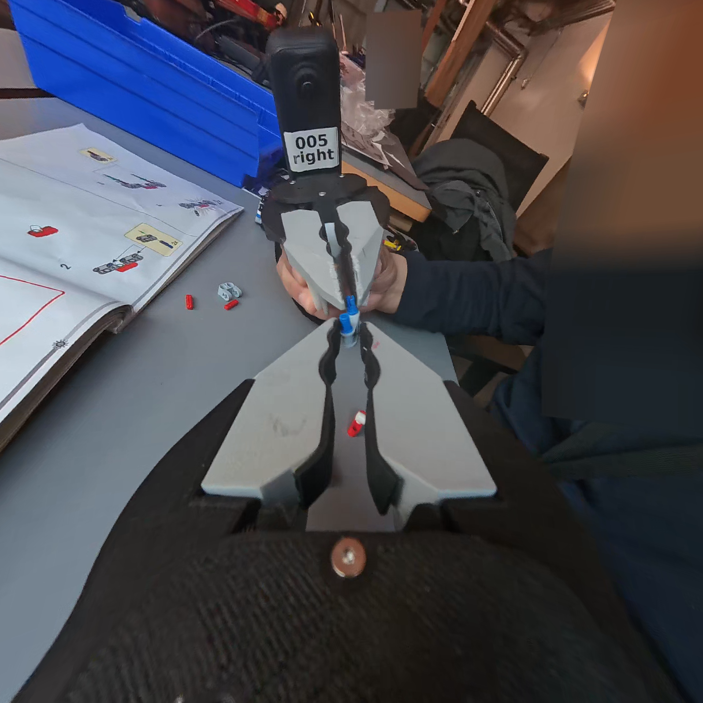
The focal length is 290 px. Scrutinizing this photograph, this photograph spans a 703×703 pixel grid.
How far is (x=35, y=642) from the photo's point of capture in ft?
0.349

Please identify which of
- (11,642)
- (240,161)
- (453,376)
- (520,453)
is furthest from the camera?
(240,161)

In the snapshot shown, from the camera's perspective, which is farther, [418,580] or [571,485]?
[571,485]

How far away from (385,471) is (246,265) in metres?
0.303

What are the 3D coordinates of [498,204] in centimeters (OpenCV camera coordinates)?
(55.3, -55.3, 111.0)

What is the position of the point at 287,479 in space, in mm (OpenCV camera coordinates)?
(-14, 29, 67)

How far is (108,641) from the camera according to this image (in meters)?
0.041

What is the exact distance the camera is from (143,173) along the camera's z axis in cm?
34.6

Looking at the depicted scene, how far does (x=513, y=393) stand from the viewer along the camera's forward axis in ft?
1.130

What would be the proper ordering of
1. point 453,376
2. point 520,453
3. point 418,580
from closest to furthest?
point 418,580
point 520,453
point 453,376

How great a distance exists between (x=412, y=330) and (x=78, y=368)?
1.069 ft

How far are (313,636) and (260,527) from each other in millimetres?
21

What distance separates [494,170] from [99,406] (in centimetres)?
134.5

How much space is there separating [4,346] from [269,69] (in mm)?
212

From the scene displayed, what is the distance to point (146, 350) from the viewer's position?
202mm

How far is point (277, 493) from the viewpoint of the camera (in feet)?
0.213

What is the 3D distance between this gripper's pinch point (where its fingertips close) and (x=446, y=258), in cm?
101.2

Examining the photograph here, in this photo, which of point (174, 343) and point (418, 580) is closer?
point (418, 580)

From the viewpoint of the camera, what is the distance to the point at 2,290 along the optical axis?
166mm

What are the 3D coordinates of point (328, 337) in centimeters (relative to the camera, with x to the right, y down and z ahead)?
(-0.9, -0.5, 11.7)

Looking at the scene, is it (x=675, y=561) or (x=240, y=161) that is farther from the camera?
(x=240, y=161)

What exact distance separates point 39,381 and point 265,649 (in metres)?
0.171

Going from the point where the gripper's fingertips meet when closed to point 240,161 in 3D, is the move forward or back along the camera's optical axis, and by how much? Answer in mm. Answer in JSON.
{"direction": "forward", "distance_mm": 263}

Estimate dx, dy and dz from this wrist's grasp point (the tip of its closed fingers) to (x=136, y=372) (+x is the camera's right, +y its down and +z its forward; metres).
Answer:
(-0.137, 0.028, 0.036)

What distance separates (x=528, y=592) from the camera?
46mm

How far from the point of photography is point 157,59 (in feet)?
1.132

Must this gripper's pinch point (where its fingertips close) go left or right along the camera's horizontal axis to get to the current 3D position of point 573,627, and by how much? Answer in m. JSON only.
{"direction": "right", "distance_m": 0.032}
